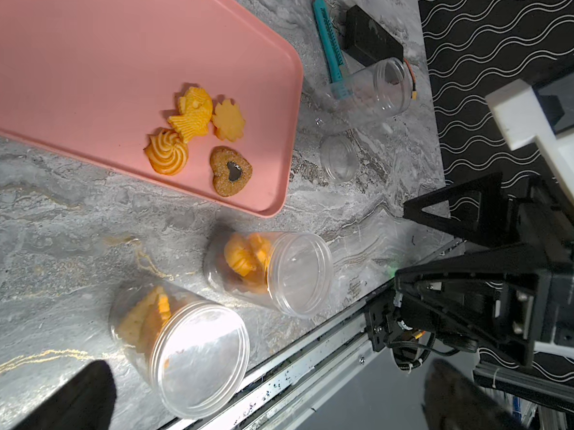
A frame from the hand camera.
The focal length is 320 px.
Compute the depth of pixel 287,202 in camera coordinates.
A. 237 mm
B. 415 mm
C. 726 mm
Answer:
B.
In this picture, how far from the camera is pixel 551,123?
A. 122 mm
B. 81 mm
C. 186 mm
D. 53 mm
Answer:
C.
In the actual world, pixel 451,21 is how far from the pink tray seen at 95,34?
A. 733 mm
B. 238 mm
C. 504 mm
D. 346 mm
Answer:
A.
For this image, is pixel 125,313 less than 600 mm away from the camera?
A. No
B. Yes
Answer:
B.
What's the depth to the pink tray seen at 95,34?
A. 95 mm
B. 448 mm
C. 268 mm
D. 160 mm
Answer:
C.
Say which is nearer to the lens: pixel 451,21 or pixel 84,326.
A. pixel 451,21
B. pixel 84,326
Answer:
B.
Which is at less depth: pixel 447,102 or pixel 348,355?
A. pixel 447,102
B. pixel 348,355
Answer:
B.
